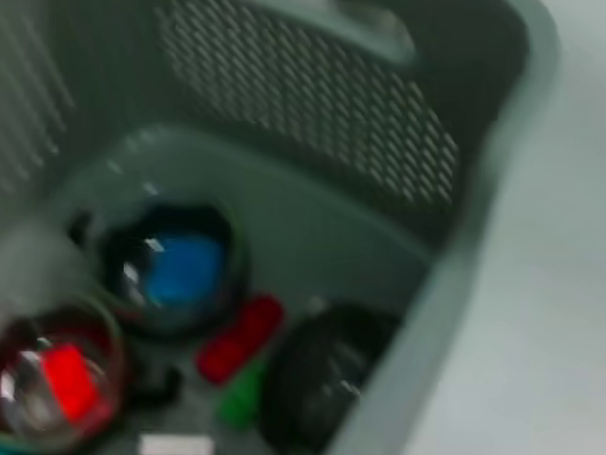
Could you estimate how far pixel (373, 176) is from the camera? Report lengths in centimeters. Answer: Maybe 44.2 centimeters.
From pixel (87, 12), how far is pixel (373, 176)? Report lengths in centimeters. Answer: I get 16.2 centimeters.
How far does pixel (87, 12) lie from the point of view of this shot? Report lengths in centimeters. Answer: About 43.5 centimeters.
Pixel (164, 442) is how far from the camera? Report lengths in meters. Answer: 0.408 meters from the camera.
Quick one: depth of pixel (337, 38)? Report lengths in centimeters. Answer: Roughly 37.8 centimeters.
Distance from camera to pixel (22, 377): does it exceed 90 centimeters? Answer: no
